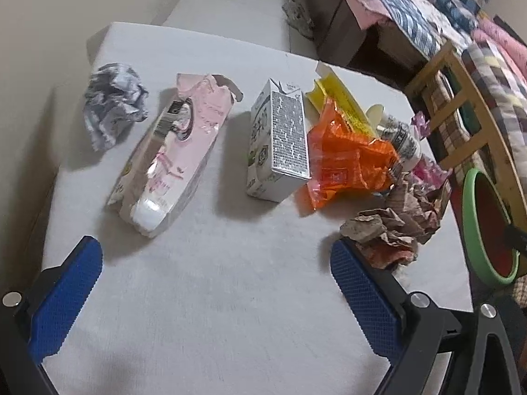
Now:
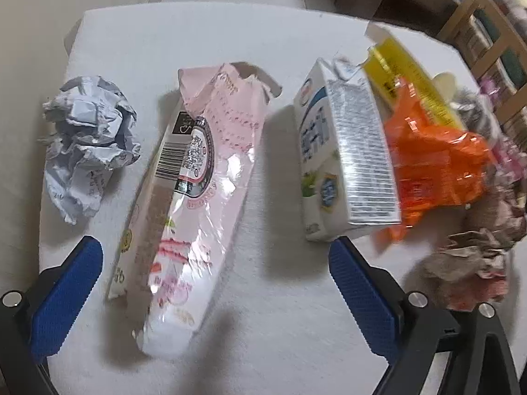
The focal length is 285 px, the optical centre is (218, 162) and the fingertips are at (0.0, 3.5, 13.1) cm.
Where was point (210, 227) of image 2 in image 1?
[185, 160]
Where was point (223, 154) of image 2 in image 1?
[199, 124]
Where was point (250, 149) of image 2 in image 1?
[215, 125]
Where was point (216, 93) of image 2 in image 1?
[200, 89]
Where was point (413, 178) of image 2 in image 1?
[333, 168]
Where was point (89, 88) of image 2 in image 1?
[122, 70]
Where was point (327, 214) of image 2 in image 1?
[260, 169]
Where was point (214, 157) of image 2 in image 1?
[193, 124]
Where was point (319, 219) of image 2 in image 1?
[255, 175]
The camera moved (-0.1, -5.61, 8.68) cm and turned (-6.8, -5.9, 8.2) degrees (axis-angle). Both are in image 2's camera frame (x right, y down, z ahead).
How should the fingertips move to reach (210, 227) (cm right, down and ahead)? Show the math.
In image 1: (185, 160)
Lens distortion: small
With the camera's turn undone = (185, 160) rotated by (6.8, 5.9, -8.2) degrees = (212, 129)
Disparity in y = 129 - 227 = -98 px
Pixels from centre = 129 - 162 = -33 px
Depth = (focal length * move down - pixels from centre * move ahead) / disparity = (285 * (-5.61) - (-33) * 8.68) / (-98) = (-1598.85 - (-286.44)) / (-98) = -1312.41 / (-98) = 13.4 cm
Right of the camera = (x - centre x) * depth / focal length = (210 - 218) * 13.4 / 285 = -0.4 cm
Down from the camera = (y - centre y) * depth / focal length = (227 - 162) * 13.4 / 285 = 3.1 cm
From the fingertips = (right, down, depth) - fingertips = (-0.4, 3.1, 13.4) - (0.0, 3.5, 13.1) = (-0.4, -0.4, 0.3) cm
Is that point where the fingertips would close? yes
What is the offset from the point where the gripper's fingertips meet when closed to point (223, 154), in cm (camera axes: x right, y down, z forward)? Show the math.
In image 1: (199, 124)
Lens distortion: small
With the camera's turn undone = (199, 124) rotated by (6.8, 5.9, -8.2) degrees = (220, 90)
Disparity in y = 90 - 154 = -64 px
Pixels from centre = 90 - 162 = -72 px
Depth = (focal length * move down - pixels from centre * move ahead) / disparity = (285 * (-5.61) - (-72) * 8.68) / (-64) = (-1598.85 - (-624.96)) / (-64) = -973.89 / (-64) = 15.2 cm
Right of the camera = (x - centre x) * depth / focal length = (223 - 218) * 15.2 / 285 = 0.3 cm
Down from the camera = (y - centre y) * depth / focal length = (154 - 162) * 15.2 / 285 = -0.4 cm
From the fingertips = (right, down, depth) - fingertips = (0.3, -0.4, 15.2) - (0.0, 3.5, 13.1) = (0.3, -3.9, 2.1) cm
Is that point where the fingertips would close? no
